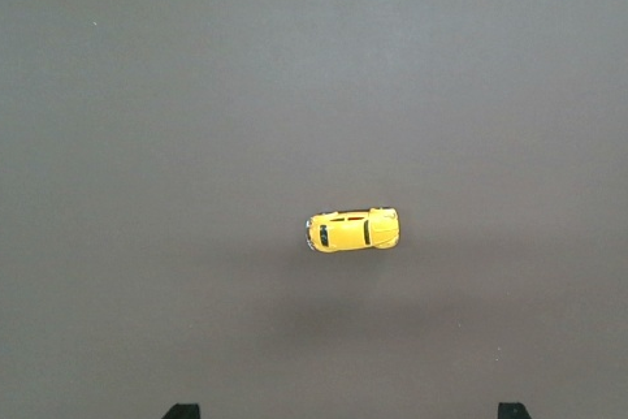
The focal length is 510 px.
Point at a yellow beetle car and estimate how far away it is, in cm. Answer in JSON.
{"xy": [340, 230], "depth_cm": 58.1}
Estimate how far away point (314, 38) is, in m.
0.574
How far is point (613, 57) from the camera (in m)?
0.580
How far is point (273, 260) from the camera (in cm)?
62.3
